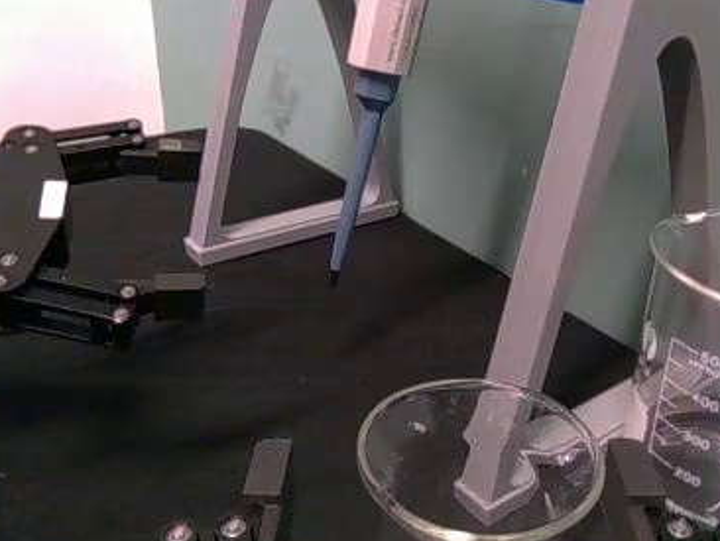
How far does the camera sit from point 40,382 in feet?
1.354

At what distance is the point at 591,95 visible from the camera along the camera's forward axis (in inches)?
10.49

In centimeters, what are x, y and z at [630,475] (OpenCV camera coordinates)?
(5.3, 4.0, 15.0)

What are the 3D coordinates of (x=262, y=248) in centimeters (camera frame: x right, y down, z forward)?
(-6.7, -1.6, 54.8)

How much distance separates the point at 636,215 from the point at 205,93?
0.618 meters

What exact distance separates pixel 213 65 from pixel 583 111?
2.197 ft

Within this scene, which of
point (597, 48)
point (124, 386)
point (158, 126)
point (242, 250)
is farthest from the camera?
point (158, 126)

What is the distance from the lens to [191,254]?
0.536 m

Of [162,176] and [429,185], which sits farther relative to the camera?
[429,185]

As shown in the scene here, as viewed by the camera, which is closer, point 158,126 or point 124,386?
point 124,386

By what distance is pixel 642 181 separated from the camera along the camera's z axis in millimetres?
405

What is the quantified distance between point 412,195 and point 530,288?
305 millimetres

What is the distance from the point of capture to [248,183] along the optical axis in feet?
2.193

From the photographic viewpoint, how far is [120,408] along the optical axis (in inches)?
15.50

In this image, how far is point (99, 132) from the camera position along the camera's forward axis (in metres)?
0.332

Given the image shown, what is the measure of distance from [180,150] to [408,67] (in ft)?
0.348

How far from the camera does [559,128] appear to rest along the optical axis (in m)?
0.279

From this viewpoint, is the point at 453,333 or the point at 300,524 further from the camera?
the point at 453,333

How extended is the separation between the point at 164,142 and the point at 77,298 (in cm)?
8.8

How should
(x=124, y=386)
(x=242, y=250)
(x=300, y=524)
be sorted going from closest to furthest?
(x=300, y=524)
(x=124, y=386)
(x=242, y=250)

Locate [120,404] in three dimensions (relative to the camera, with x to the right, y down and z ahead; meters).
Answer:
(-0.118, 0.066, 0.397)

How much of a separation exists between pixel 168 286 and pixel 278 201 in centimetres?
35.4

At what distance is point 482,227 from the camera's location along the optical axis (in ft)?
1.743
